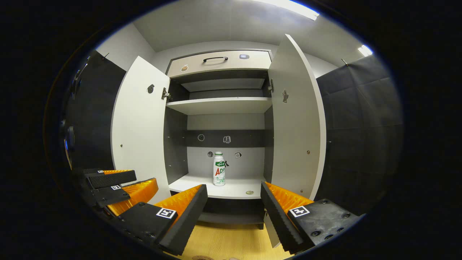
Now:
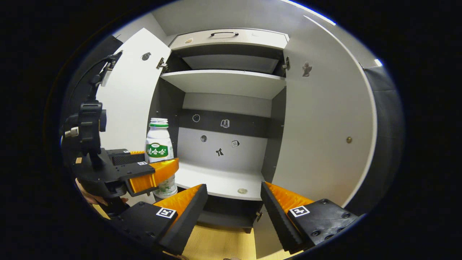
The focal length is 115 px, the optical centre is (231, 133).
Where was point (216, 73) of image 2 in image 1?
[214, 101]
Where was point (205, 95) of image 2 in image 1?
[205, 116]
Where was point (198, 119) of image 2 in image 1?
[203, 138]
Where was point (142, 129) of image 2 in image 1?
[160, 154]
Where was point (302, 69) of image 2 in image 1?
[282, 95]
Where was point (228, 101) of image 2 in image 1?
[226, 120]
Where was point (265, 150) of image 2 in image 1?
[264, 157]
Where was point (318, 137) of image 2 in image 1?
[294, 148]
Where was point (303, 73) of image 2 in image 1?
[283, 98]
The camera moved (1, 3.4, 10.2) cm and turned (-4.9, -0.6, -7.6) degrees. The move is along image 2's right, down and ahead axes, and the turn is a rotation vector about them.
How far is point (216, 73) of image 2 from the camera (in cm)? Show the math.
Same point in image 1: (214, 101)
Lens distortion: too large to triangulate
Depth ~ 34.4 cm
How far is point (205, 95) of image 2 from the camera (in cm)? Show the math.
Same point in image 1: (205, 116)
Lens distortion: too large to triangulate
Depth ~ 58.0 cm
